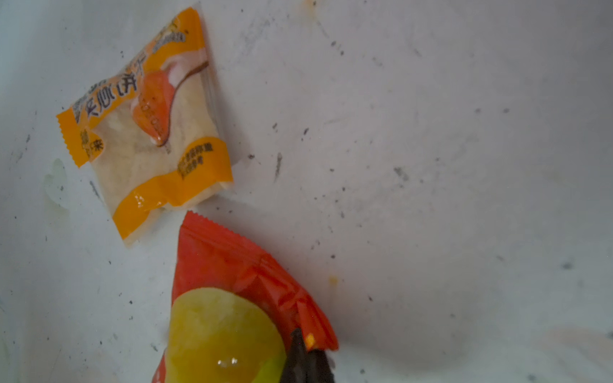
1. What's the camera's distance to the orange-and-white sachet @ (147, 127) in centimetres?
11.0 cm
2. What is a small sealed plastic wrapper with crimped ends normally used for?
Packaging a snack
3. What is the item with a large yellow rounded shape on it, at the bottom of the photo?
It is a shiny red plastic packet.
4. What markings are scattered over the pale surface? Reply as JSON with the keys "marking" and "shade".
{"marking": "small specks and scuffs", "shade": "dark"}
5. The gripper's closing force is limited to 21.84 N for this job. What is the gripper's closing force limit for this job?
The closing force limit is 21.84 N.
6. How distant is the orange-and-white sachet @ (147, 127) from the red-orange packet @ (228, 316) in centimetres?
8.5 cm
